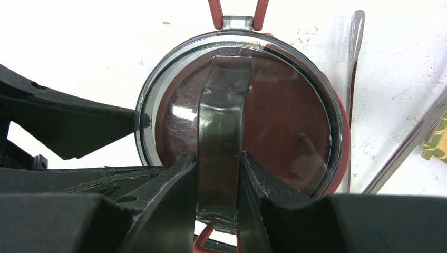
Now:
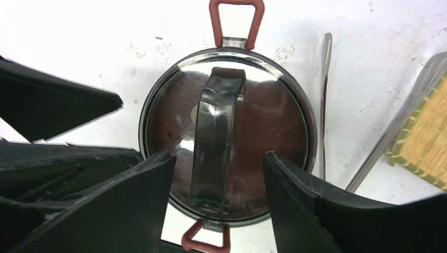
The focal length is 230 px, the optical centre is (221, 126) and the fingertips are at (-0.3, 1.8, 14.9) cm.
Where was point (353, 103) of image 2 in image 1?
[384, 89]
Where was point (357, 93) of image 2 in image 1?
[389, 78]
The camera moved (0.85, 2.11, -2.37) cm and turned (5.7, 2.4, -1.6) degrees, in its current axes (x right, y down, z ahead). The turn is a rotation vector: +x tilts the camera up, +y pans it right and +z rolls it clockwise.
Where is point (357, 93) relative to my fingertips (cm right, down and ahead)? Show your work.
Same point in image 1: (389, 78)
Lens distortion: small, but there's too little parallax to triangulate reliably
Depth ≈ 32.1 cm
Right of the camera = (x − centre x) × depth / focal length = (357 − 221) × 32.1 / 230 = 19.0 cm
Down from the camera = (y − centre y) × depth / focal length = (93 − 126) × 32.1 / 230 = -4.6 cm
From the fingertips = (right, down, depth) − fingertips = (19.0, -4.6, 32.1) − (-0.3, 1.8, 14.9) = (19.3, -6.4, 17.2) cm
Is that point where the fingertips would close? no
